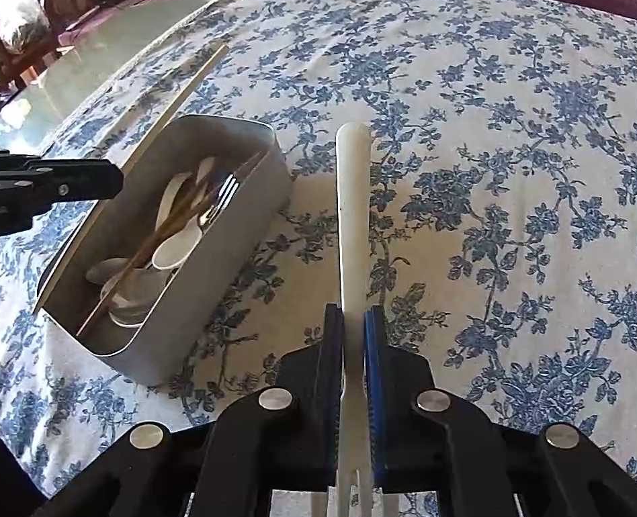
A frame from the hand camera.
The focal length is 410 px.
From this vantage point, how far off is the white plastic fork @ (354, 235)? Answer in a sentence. Seen from the camera, the white plastic fork @ (354, 235) lies at a depth of 14.3 centimetres.
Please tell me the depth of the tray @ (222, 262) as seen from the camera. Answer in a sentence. Judging by eye, the tray @ (222, 262) is 27.5 centimetres from the camera.
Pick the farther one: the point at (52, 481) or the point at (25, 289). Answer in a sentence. Of the point at (52, 481) and the point at (25, 289), the one sitting further away is the point at (25, 289).
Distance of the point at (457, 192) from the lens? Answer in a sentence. From the viewpoint of this photo, the point at (457, 192) is 30.1 centimetres away.
